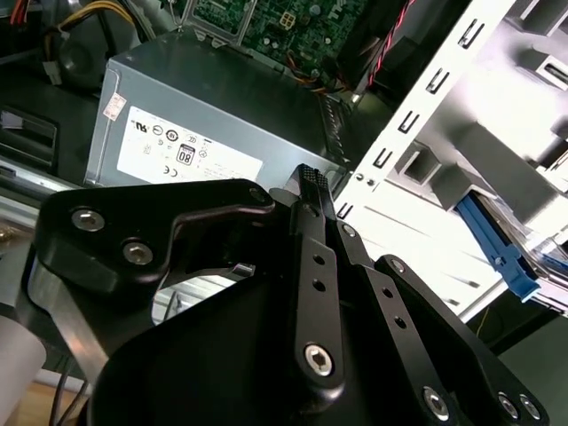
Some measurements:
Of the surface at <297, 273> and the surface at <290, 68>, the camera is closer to the surface at <297, 273>.
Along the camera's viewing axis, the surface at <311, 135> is 22.1 centimeters out.
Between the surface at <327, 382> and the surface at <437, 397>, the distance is 2.4 centimeters.
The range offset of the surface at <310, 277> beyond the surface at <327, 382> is 2.5 centimeters.
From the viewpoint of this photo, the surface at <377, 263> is 12.1 centimeters away.
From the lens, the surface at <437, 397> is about 6.7 centimeters away.
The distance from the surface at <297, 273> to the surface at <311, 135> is 15.0 centimeters.
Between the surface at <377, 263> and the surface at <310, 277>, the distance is 4.4 centimeters.
